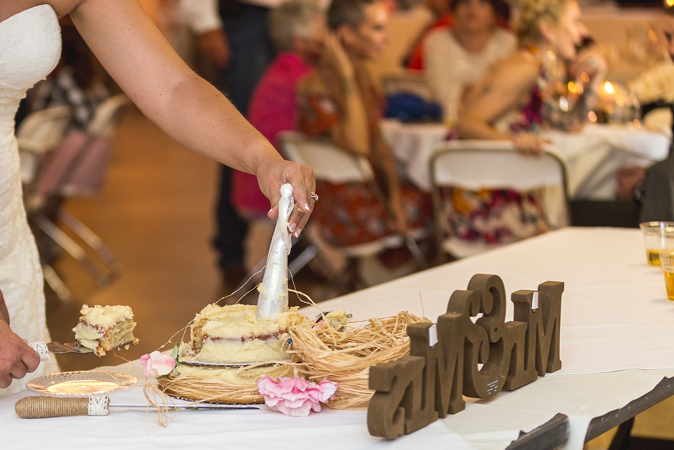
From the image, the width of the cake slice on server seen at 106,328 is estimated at 0.08 metres.
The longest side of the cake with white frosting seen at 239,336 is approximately 0.17 metres.
